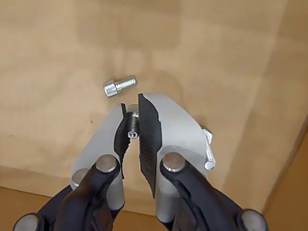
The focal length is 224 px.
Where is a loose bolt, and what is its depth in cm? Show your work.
Pixel: (120, 87)
Edges: (104, 91), (136, 80)
Span in the image = √((136 - 104)² + (91 - 80)²) = 34 px
Real span ≈ 2.2 cm
Distance from the camera = focal length × real span / span in the image = 224 × 2.2 / 34 = 14.5 cm
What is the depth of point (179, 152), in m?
0.096
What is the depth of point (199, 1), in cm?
13.1
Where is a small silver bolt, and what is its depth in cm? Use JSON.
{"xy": [131, 122], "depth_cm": 12.4}
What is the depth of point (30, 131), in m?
0.174
